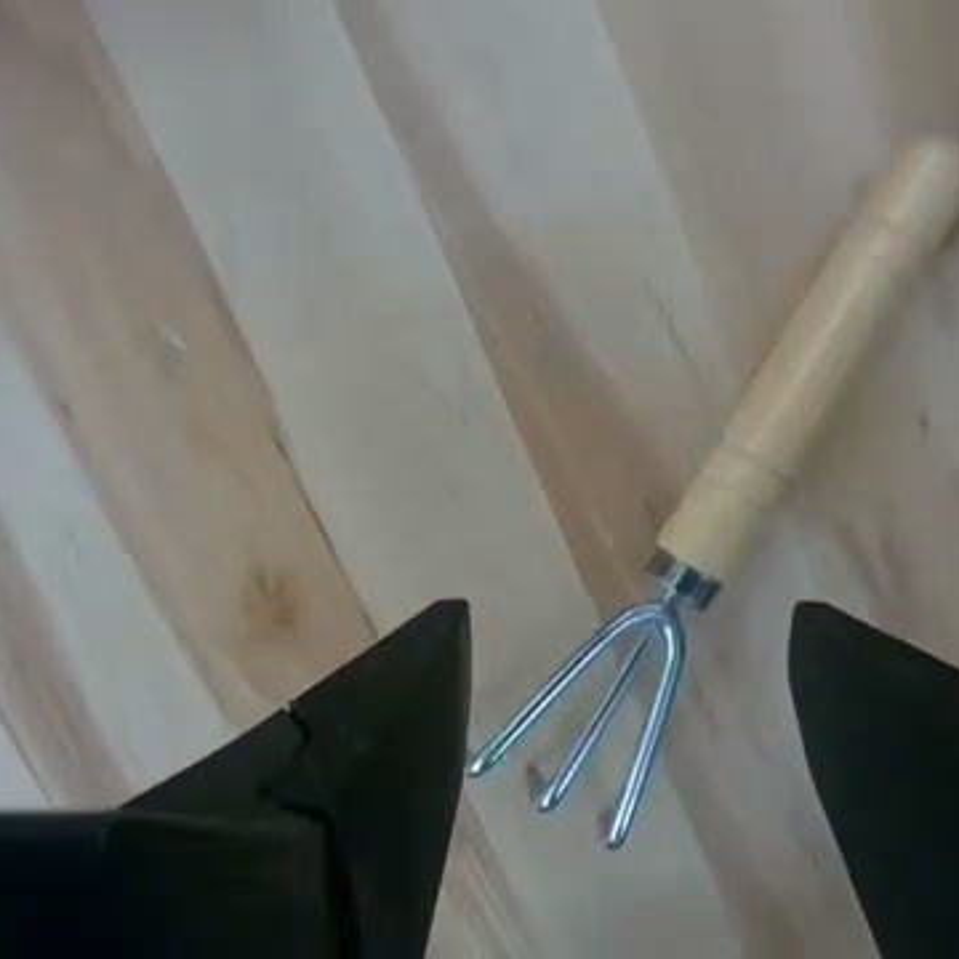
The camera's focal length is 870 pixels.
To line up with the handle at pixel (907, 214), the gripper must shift right.
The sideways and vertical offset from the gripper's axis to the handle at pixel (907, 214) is 2.4 inches right and 1.9 inches up.
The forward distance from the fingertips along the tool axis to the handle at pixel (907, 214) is 3.5 inches.
